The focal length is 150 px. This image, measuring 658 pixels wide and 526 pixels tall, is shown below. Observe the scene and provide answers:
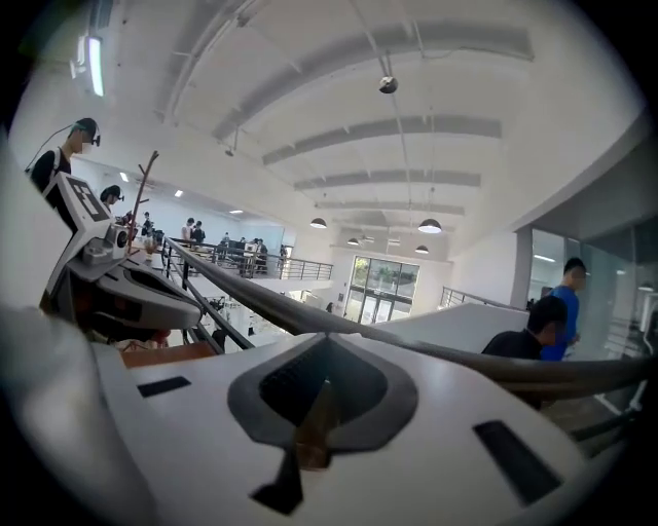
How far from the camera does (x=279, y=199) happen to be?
16.209ft

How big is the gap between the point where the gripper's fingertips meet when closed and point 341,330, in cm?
22.0

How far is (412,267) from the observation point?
5.365 metres

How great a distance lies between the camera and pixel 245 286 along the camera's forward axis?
46.5 cm

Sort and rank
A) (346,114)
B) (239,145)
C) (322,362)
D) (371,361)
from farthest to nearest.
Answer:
(239,145) > (346,114) > (322,362) > (371,361)

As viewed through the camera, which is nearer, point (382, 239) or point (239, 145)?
point (239, 145)

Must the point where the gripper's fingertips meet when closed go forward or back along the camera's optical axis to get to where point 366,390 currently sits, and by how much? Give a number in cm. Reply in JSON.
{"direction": "back", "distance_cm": 4.3}

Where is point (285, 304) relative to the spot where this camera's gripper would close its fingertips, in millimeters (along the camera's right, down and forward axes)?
(-109, 70, 280)

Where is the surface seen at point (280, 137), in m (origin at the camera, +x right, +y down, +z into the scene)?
(-1.163, -2.842, 3.009)

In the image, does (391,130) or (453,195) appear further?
(453,195)

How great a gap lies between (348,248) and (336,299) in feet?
6.920

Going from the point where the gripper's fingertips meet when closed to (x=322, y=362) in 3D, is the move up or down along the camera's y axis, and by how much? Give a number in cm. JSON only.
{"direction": "down", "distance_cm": 2.0}

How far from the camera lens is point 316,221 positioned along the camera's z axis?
463.5 cm

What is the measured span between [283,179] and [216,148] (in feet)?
7.553

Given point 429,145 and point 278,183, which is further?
point 278,183

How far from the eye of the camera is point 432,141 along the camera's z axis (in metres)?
2.268

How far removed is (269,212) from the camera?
480.8 cm

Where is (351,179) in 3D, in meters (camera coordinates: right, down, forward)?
(0.642, -2.345, 4.314)

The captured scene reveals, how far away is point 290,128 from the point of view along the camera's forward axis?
9.036 ft

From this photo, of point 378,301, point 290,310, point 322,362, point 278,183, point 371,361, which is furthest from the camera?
point 378,301

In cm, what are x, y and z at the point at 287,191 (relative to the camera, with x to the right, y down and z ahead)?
(-147.8, -231.7, 508.2)

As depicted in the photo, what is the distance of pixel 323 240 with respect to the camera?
6.169 m

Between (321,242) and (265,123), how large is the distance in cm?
438.1

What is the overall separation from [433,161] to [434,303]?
4.382 meters

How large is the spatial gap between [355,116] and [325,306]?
5.913 meters

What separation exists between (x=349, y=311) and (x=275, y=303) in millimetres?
5865

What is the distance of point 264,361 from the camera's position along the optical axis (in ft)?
0.209
